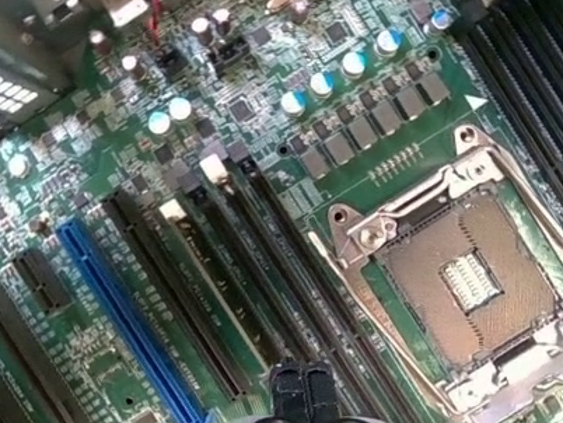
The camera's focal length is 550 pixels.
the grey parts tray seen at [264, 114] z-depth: not found
the bare processor socket seen at [471, 285] z distance from camera: 210 mm
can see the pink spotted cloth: no
